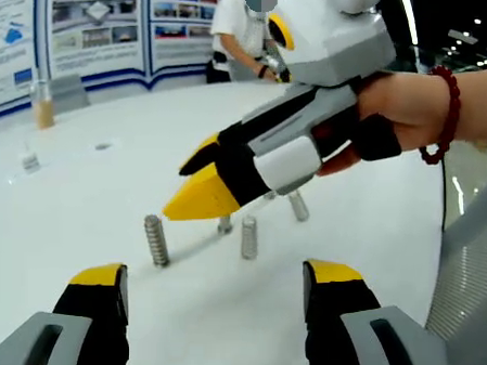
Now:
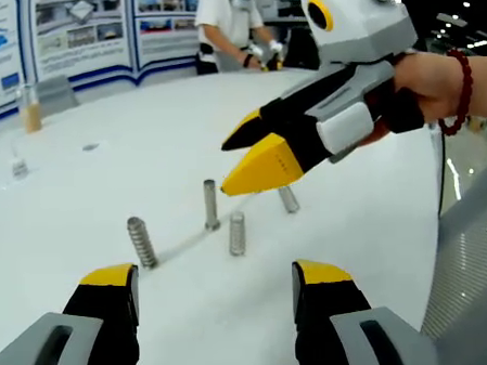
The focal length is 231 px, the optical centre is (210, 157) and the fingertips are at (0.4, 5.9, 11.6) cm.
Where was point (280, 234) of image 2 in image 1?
[290, 240]
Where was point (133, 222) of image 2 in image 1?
[151, 220]
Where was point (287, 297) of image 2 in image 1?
[298, 297]
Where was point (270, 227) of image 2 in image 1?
[281, 234]
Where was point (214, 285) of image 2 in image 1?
[225, 285]
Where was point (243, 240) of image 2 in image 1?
[255, 244]
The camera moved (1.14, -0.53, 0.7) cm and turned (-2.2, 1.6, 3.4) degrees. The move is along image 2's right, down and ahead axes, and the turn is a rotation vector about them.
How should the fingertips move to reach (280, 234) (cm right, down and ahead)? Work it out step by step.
Match in image 1: (290, 240)
Lens distortion: too large to triangulate
Depth ≈ 22.4 cm
Right of the camera ≈ 7.3 cm
Down from the camera ≈ 8.1 cm
Offset = (right, down, depth) - fingertips = (7.3, 8.1, 22.4) - (0.4, 5.9, 11.6) = (6.9, 2.2, 10.8) cm
If I closed now, would that point be between the fingertips? no
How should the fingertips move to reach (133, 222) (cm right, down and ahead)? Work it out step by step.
Match in image 1: (151, 220)
Lens distortion: too large to triangulate
Depth ≈ 17.3 cm
Right of the camera ≈ -6.2 cm
Down from the camera ≈ 5.3 cm
Offset = (right, down, depth) - fingertips = (-6.2, 5.3, 17.3) - (0.4, 5.9, 11.6) = (-6.6, -0.6, 5.7) cm
If I closed now, would that point be between the fingertips? no
